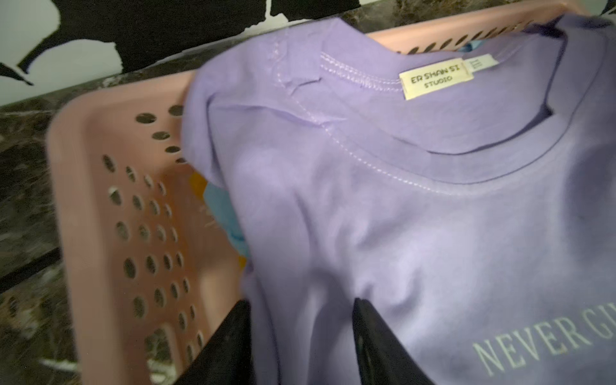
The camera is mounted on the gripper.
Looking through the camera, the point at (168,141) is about 119 millimeters away.
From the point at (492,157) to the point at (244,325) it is 151 millimeters.
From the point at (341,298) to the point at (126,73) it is 240 millimeters.
